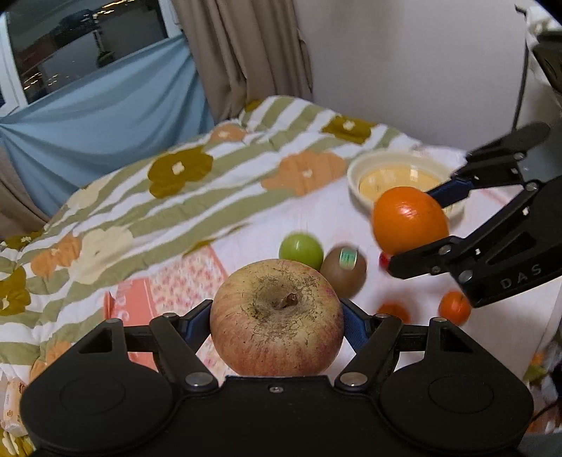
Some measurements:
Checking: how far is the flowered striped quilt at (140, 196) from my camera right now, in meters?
The camera is 0.845 m from the flowered striped quilt at (140, 196).
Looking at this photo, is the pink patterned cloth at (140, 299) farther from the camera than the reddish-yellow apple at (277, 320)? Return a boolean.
True
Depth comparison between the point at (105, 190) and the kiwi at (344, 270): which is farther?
The point at (105, 190) is further.
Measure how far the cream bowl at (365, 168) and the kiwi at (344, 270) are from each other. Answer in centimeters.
Approximately 23.8 cm.
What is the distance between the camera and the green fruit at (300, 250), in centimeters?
Approximately 28.4 cm.
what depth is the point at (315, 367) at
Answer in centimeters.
Estimated at 10.6 cm.
